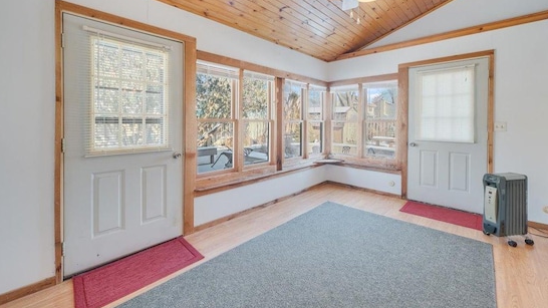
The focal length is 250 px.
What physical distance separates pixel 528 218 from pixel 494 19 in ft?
8.86

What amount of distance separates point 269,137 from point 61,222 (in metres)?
2.74

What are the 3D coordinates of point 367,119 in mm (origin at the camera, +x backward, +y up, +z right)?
(-4697, 656, 1786)

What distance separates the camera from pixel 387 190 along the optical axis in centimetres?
442

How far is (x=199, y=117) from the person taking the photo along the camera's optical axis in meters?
3.11

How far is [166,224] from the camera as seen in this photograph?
2.79m

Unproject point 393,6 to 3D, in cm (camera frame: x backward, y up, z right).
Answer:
(-357, 218, 177)

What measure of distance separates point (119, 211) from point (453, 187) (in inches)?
172

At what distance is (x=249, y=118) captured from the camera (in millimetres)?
3747

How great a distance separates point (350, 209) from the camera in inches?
149

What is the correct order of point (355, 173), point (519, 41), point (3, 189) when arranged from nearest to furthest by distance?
point (3, 189) < point (519, 41) < point (355, 173)

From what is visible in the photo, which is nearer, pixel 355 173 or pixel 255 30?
pixel 255 30

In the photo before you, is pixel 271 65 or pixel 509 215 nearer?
pixel 509 215

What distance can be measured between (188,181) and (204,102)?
1.00m

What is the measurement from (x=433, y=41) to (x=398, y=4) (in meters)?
0.81

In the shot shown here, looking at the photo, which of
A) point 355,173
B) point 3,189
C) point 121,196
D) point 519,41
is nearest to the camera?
point 3,189

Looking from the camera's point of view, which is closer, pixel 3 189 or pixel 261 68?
pixel 3 189

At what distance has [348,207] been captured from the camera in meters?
3.87

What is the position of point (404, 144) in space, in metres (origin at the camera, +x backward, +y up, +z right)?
(-4.16, 0.16, 2.20)

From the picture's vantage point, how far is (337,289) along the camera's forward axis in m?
2.01

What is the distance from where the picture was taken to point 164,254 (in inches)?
101

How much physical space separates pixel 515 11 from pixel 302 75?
120 inches

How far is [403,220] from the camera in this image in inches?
133
